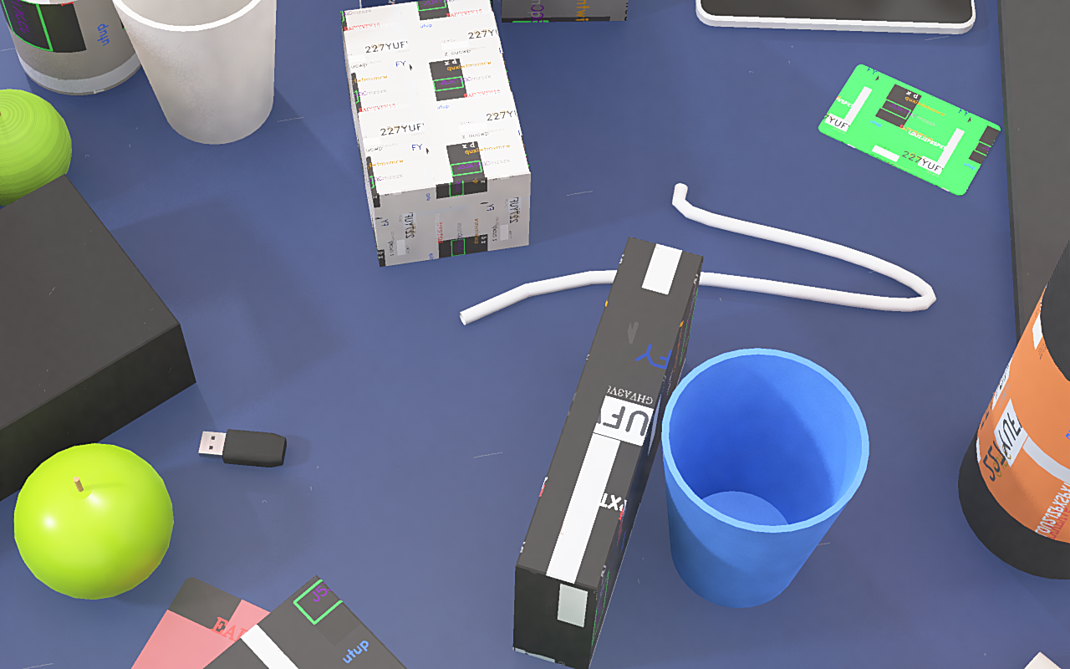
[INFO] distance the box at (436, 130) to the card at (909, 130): 26.7 cm
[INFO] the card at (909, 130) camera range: 99.9 cm
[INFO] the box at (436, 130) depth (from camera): 91.2 cm
